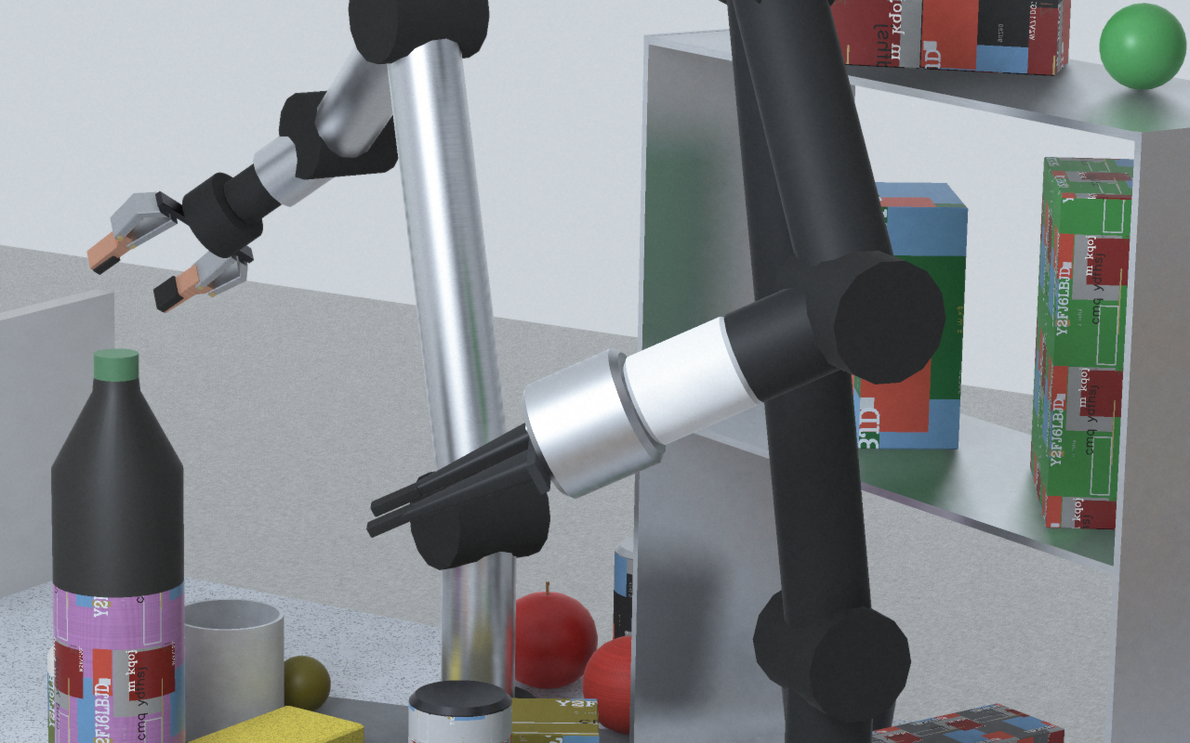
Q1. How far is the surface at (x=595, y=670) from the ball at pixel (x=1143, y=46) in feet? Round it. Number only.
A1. 2

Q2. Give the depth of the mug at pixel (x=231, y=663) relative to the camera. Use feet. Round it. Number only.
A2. 9

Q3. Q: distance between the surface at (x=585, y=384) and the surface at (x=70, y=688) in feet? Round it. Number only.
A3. 2

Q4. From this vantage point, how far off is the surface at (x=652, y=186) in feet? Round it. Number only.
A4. 8

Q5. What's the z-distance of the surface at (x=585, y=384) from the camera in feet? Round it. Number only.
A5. 7

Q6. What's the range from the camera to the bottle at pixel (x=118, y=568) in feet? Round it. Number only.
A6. 8

